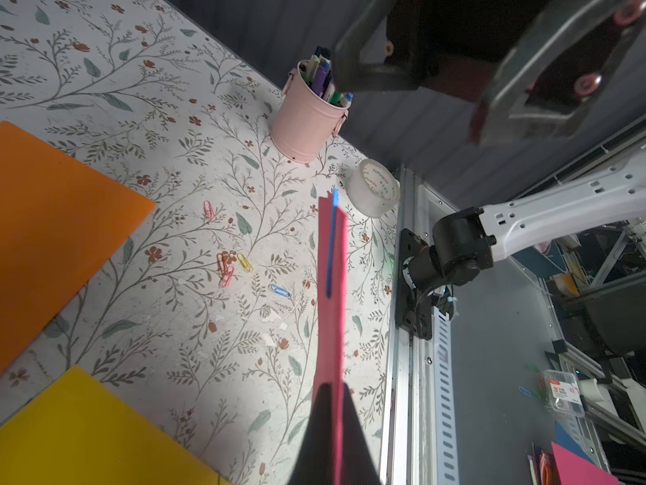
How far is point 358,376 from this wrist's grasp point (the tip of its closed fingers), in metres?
0.275

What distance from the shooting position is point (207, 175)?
368 millimetres

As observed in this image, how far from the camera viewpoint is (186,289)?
0.952 feet

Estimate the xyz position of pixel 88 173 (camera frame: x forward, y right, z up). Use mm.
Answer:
(293, -246, 68)

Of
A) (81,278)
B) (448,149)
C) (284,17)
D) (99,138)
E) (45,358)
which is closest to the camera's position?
(45,358)

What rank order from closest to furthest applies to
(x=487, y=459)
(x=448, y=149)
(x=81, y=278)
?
(x=81, y=278) → (x=487, y=459) → (x=448, y=149)

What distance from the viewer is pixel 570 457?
424 millimetres

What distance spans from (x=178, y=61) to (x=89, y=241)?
1.057 ft

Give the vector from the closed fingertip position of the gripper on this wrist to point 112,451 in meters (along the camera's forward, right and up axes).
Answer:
(0.115, -0.162, -0.097)

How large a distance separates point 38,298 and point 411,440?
0.409 meters

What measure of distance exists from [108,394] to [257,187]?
0.892ft

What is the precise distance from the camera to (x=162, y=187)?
0.329 m

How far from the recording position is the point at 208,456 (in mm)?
236

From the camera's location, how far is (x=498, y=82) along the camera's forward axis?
0.264 ft

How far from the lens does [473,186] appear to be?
675 millimetres

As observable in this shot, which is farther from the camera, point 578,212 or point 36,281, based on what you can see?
point 578,212

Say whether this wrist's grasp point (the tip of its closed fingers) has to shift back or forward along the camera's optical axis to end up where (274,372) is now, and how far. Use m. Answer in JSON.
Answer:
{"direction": "forward", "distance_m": 0.200}

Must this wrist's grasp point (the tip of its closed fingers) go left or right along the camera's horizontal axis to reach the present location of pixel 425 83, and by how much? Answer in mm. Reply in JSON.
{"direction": "right", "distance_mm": 57}

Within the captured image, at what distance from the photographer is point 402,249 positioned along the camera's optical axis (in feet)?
1.652

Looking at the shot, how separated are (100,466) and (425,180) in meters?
0.718

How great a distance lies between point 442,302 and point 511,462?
0.238 metres

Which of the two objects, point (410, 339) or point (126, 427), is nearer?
point (126, 427)

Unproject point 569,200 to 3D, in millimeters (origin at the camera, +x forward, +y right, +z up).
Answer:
(337, 315, 50)

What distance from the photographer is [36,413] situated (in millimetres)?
201

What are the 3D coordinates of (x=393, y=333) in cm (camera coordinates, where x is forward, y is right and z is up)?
(40.9, 10.8, -12.9)

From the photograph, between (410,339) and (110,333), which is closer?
(110,333)

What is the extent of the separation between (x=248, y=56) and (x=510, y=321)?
0.795 meters
